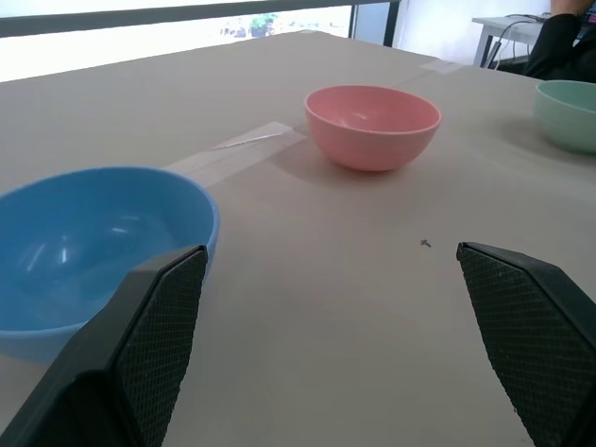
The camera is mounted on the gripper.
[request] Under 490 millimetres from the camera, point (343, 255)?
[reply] Yes
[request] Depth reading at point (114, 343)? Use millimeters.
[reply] Around 59 millimetres
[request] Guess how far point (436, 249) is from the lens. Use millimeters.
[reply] Around 275 millimetres
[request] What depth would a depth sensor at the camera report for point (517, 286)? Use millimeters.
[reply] Around 76 millimetres
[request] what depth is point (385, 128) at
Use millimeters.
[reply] Around 405 millimetres
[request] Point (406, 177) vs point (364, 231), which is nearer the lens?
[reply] Point (364, 231)
